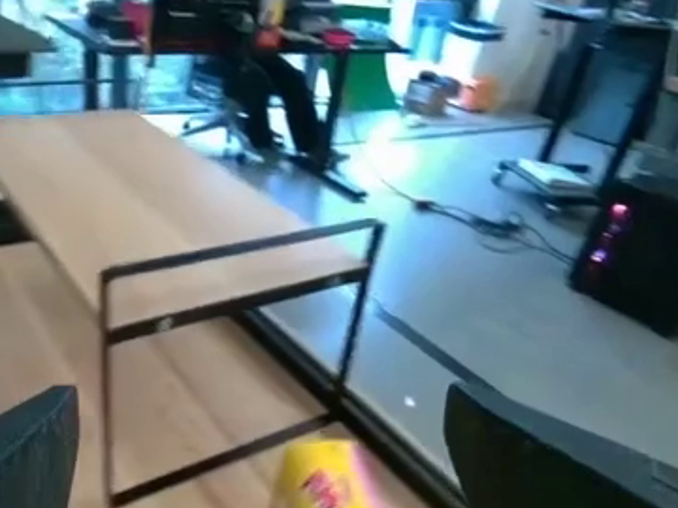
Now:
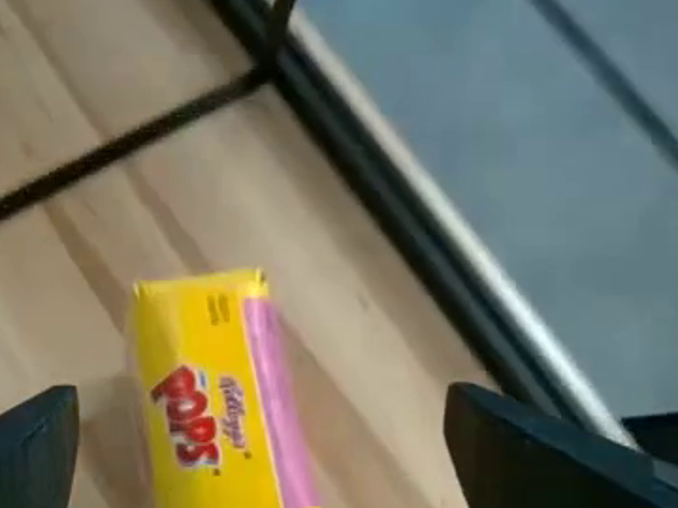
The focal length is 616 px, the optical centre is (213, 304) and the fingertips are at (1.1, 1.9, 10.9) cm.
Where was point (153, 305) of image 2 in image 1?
[300, 448]
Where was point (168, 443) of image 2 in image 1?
out of view
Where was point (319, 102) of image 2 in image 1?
[366, 420]
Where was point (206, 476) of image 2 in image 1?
out of view
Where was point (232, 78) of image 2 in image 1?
[314, 417]
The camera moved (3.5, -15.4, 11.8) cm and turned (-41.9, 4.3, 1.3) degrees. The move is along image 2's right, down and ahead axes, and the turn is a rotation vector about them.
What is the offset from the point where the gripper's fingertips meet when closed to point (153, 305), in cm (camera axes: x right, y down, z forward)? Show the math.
Match in image 1: (300, 448)
Lens distortion: small
Without the rotation = (300, 448) rotated by (41.9, -4.3, -1.3) degrees = (256, -35)
Disparity in y = -35 - 305 = -340 px
Pixels from centre = -35 - 304 = -339 px
Depth = (focal length · move down - pixels from centre · move ahead) / disparity = (616 · (-15.4) - (-339) · 11.8) / (-340) = (-9486.4 - (-4000.2)) / (-340) = -5486.2 / (-340) = 16.1 cm
Right of the camera = (x - centre x) · depth / focal length = (153 - 213) · 16.1 / 616 = -1.6 cm
Down from the camera = (y - centre y) · depth / focal length = (305 - 304) · 16.1 / 616 = 0.0 cm
Offset = (right, down, depth) - fingertips = (-1.6, 0.0, 16.1) - (1.1, 1.9, 10.9) = (-2.7, -1.9, 5.2) cm
If I closed now, would that point be between the fingertips? no
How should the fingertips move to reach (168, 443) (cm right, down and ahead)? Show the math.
Match in image 1: out of view, so can't triangulate
Estimated depth ≈ 15.1 cm
Right of the camera = (x - centre x) · depth / focal length = (168 - 213) · 15.1 / 616 = -1.1 cm
Down from the camera = (y - centre y) · depth / focal length = (443 - 304) · 15.1 / 616 = 3.4 cm
Offset = (right, down, depth) - fingertips = (-1.1, 3.4, 15.1) - (1.1, 1.9, 10.9) = (-2.2, 1.5, 4.2) cm
If I closed now, would that point be between the fingertips? no
